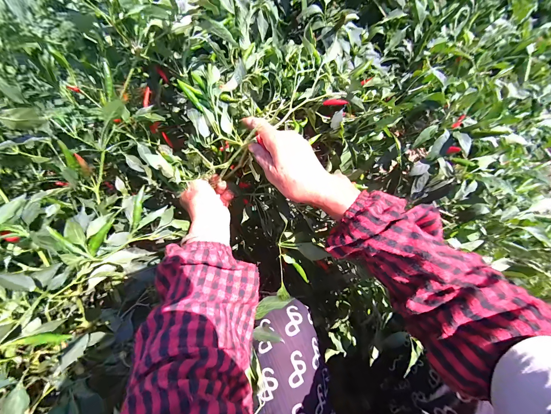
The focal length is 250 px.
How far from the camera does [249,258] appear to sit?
664mm

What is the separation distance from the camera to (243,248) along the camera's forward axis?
66.1cm

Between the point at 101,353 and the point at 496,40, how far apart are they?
0.699 meters

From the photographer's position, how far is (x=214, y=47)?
373 millimetres

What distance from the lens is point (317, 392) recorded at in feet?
1.080

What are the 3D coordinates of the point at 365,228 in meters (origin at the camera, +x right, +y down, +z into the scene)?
(0.094, 0.022, 0.255)

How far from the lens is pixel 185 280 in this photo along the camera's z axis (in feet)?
0.892

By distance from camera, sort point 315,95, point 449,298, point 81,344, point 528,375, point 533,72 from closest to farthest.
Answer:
1. point 528,375
2. point 449,298
3. point 81,344
4. point 315,95
5. point 533,72

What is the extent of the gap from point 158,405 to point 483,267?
1.063ft

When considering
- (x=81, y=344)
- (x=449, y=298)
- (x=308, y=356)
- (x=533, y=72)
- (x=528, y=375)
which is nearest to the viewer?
(x=528, y=375)

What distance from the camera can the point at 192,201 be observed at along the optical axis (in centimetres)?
32.8

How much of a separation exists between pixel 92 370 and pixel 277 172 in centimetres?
32.7

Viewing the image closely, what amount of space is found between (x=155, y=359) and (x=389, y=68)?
1.757ft

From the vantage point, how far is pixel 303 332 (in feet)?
1.117

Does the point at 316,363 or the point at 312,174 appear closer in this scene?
the point at 312,174

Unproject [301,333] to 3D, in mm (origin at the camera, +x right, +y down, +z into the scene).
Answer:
(36, 173, 337)

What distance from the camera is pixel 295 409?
0.306m

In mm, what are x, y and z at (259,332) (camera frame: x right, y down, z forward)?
(-22, 166, 327)

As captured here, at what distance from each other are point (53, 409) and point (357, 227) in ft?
1.315

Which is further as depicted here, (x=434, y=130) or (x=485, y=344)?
(x=434, y=130)

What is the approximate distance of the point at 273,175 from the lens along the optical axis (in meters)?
0.298

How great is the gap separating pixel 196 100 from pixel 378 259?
319 millimetres

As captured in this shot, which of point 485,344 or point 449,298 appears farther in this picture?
point 449,298
